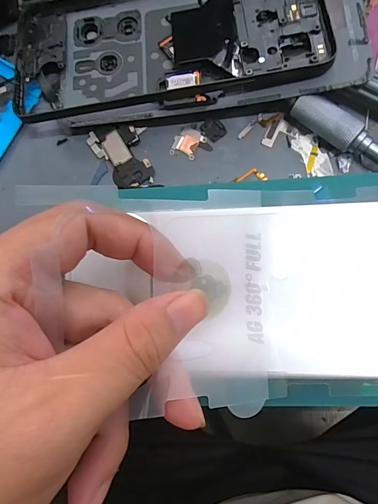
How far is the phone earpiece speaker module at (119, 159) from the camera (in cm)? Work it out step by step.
Opposite edges: (107, 127), (134, 188)
Actual size ≈ 3.6 cm
Size in pixels = √((134 - 107)² + (188 - 127)²) = 67 px
Focal length ≈ 370 px
Distance from the camera = focal length × actual size / size in pixels = 370 × 3.6 / 67 = 19.9 cm
